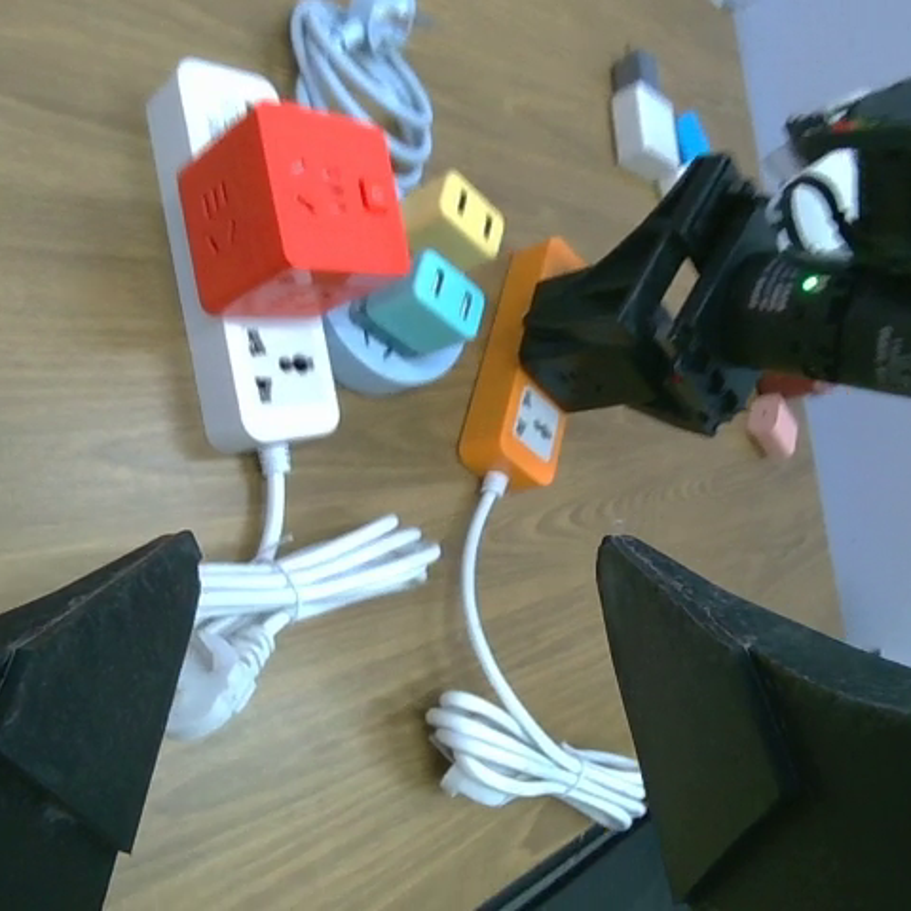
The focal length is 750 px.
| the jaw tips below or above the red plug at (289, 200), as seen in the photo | Below. |
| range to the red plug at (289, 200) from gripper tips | 15.0 centimetres. |
